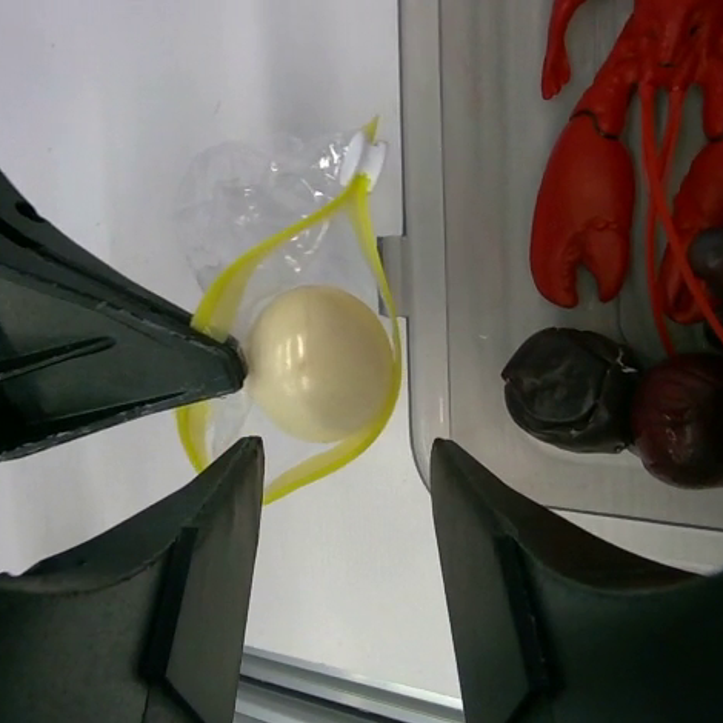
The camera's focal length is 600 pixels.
Jaw opening for the white egg at (317,346)? Somewhere near 1.7 inches.
Could you work out the distance between the white egg at (317,346) and the red lobster at (676,45)? Looks like 7.4 inches.
Who's farther from the camera here, the white egg at (317,346) or the red lobster at (676,45)? Farther: the red lobster
